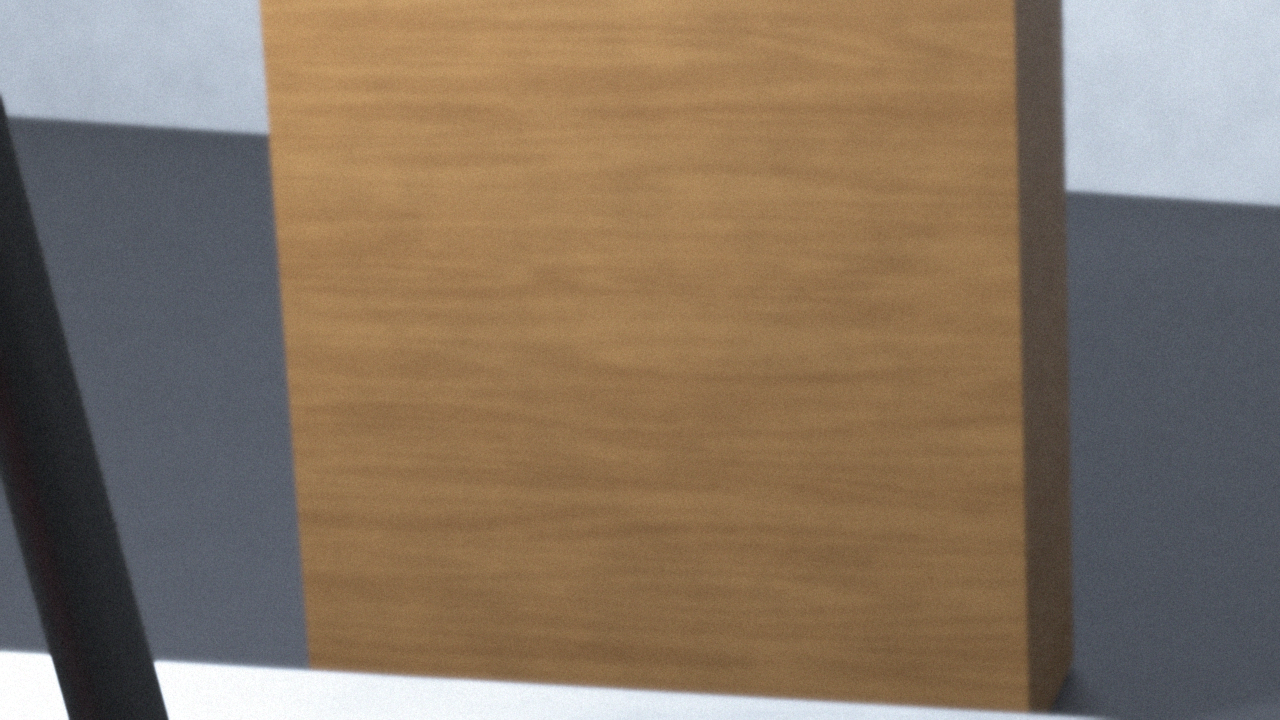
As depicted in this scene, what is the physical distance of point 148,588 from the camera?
300.1 centimetres

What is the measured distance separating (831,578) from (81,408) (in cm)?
214.7

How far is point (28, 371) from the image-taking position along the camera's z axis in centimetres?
44.4

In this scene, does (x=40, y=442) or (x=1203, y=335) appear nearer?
(x=40, y=442)

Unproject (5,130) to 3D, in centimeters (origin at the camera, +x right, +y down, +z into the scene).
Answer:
(-7.3, -2.6, 43.6)

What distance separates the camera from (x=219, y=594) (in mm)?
2979

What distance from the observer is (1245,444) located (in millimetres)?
3225

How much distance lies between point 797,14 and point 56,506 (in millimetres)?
2050

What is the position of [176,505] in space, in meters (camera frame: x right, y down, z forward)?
(-0.390, 0.123, 3.202)

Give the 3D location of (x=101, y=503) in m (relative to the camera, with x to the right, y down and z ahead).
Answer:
(-0.064, 0.017, 0.455)

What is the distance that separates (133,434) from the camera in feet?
11.178

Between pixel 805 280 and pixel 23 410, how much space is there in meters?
2.092

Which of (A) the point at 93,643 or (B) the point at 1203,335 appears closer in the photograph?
(A) the point at 93,643

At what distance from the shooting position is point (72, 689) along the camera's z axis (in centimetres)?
46.2

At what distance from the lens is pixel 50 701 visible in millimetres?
998

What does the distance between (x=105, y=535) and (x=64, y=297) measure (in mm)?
3469

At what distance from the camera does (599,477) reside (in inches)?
102.78

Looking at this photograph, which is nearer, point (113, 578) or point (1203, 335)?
point (113, 578)

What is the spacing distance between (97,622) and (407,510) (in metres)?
2.204

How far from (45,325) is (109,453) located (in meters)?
2.940

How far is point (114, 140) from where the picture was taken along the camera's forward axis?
459.1cm
